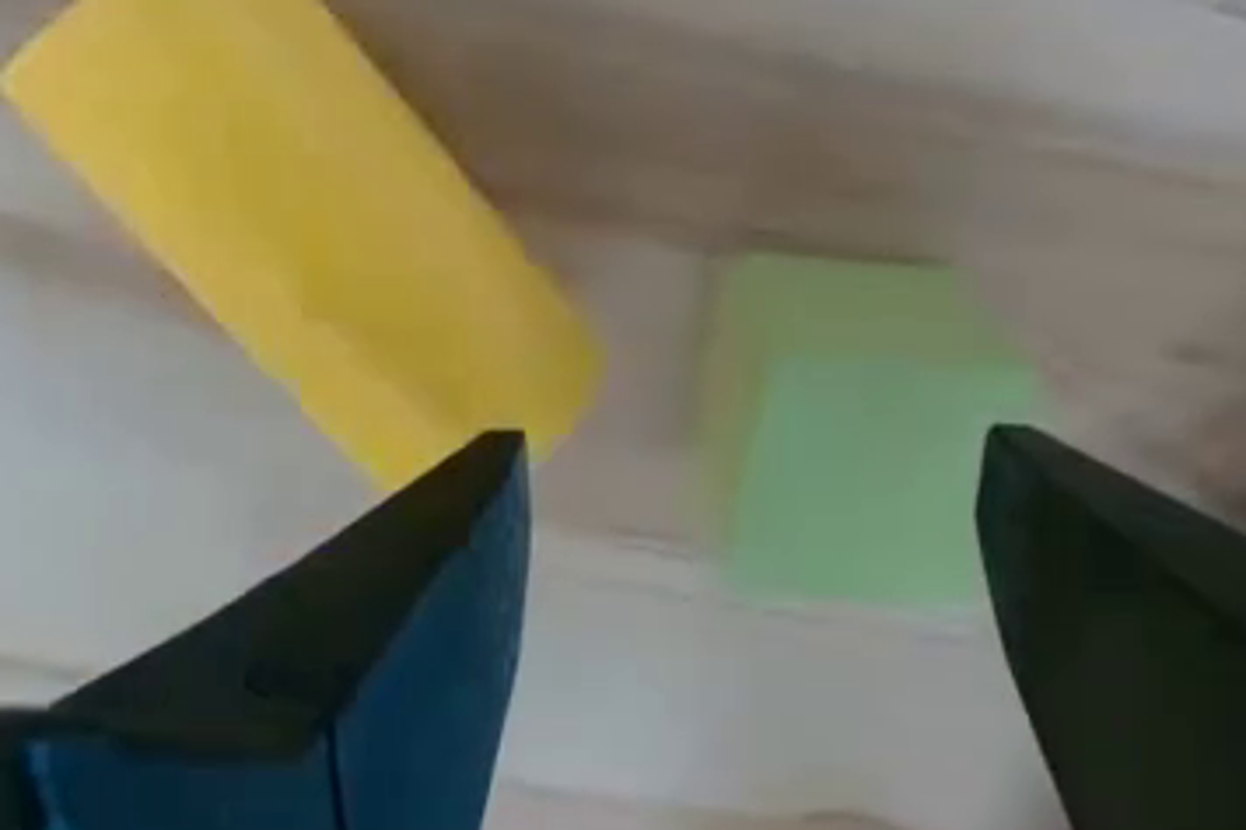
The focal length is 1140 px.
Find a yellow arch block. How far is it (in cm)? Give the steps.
Pixel: (197, 85)
Edge pixels: (211, 313), (425, 127)
Span in the image = sqrt((425 - 211)**2 + (313 - 127)**2) = 284 px
Real span ~ 2.8 cm
Distance from the camera = focal length * real span / span in the image = 1140 * 2.8 / 284 = 11.2 cm
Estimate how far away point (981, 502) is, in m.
0.105
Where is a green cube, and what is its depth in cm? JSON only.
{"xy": [866, 372], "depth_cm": 11.6}
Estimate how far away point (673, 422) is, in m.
0.148
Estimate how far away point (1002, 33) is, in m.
0.131
